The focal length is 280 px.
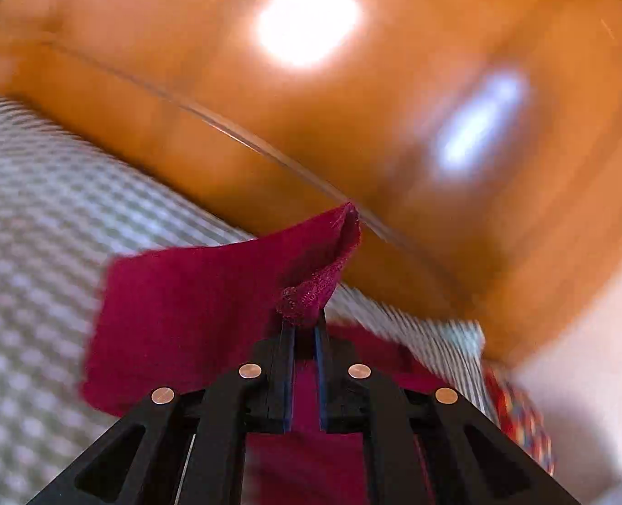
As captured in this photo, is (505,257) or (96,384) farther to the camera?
(505,257)

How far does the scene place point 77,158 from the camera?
29.5 cm

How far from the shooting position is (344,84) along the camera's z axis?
1.183 feet

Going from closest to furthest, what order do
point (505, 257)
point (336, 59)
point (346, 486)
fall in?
point (346, 486)
point (336, 59)
point (505, 257)

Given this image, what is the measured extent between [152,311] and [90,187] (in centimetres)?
21.2

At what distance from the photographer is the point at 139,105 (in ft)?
1.198

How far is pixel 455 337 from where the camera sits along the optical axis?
67.8 centimetres

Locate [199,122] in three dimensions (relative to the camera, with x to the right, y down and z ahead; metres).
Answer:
(-0.180, -0.212, 0.397)

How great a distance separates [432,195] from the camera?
0.471 metres

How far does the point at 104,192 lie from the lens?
0.995 feet

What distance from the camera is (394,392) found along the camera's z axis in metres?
0.067

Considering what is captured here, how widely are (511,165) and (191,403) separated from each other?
23.40 inches

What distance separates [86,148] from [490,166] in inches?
27.75

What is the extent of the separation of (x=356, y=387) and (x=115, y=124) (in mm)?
544

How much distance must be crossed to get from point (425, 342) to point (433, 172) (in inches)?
14.37

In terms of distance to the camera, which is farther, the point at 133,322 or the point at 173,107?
the point at 173,107

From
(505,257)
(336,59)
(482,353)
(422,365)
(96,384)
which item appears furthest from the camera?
(482,353)

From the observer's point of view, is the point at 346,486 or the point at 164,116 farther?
the point at 164,116

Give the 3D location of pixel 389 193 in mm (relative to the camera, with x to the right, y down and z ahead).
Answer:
(138, -103, 472)

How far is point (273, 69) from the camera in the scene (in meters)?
0.349

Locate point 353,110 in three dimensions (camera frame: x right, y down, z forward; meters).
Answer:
(0.066, -0.216, 0.385)

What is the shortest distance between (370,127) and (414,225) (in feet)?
0.682

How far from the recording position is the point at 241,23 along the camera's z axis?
0.299m
